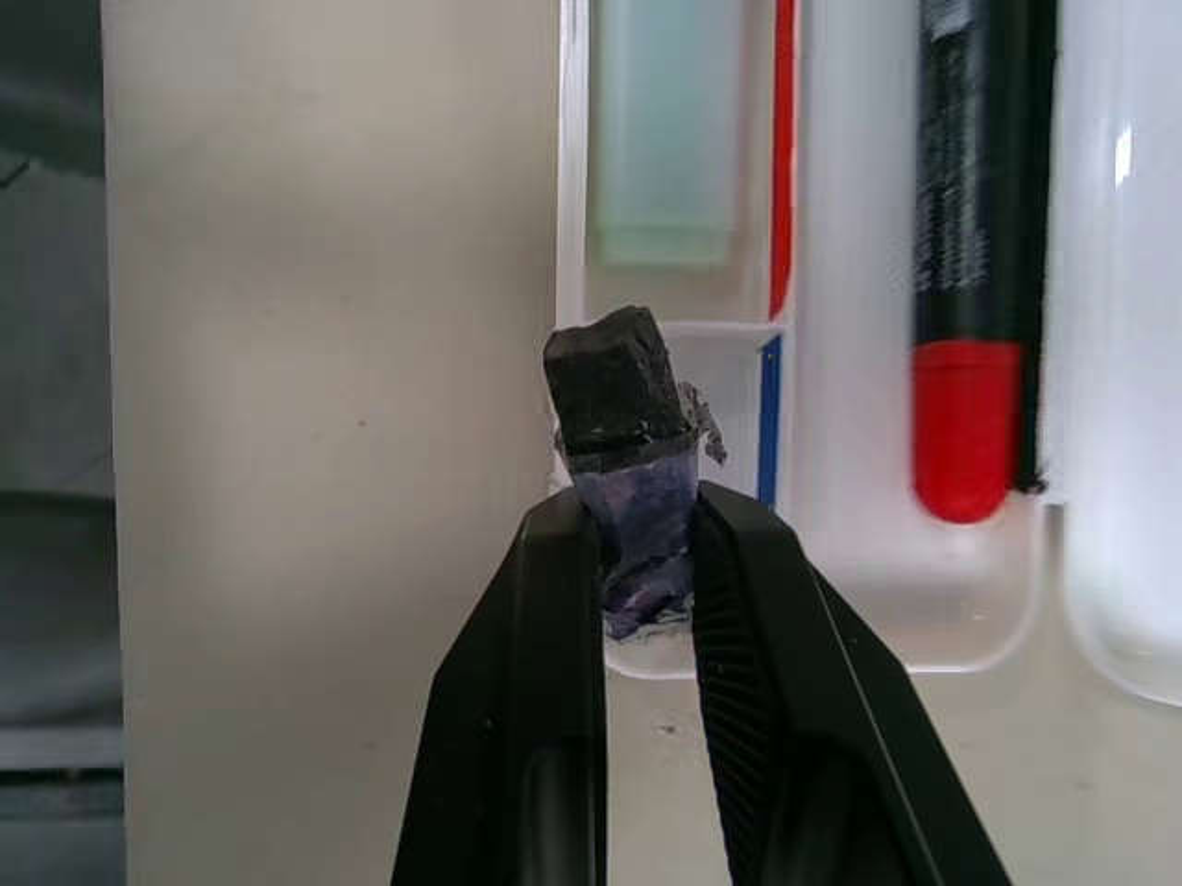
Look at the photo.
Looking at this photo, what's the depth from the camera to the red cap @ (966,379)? 137 millimetres.
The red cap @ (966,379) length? 35 millimetres.
